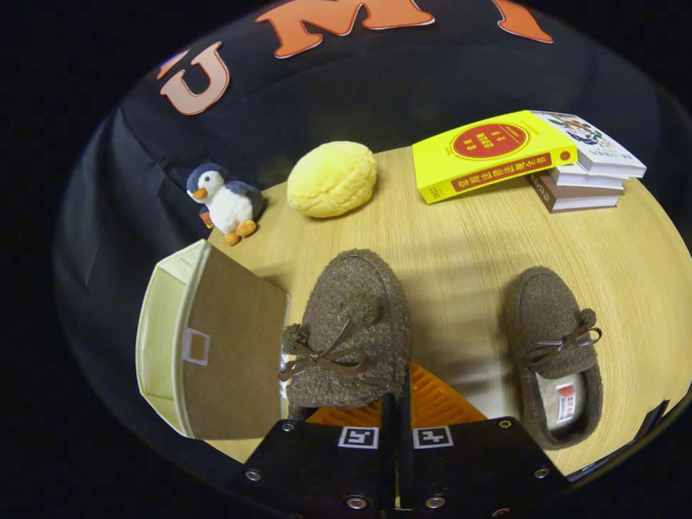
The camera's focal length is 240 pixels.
- Measure the straight-line distance from the fuzzy brown shoe seen at x=351, y=328 to the storage box seen at x=214, y=353. Measure in metres.
= 0.182
- Measure the straight-line distance from the point at x=539, y=130 to the wooden table seen at x=463, y=245. Measure in metres.
= 0.274
- Measure the straight-line distance from the toy penguin seen at x=225, y=202 to the point at x=504, y=363. Measure in metres.
= 0.597
- Measure the straight-line distance from the yellow round cushion seen at x=331, y=179 to the point at x=305, y=304. Measure in metres.
= 0.224
- Measure the straight-line distance from the point at x=218, y=226 to the point at x=453, y=130. Measure in metres.
= 0.567
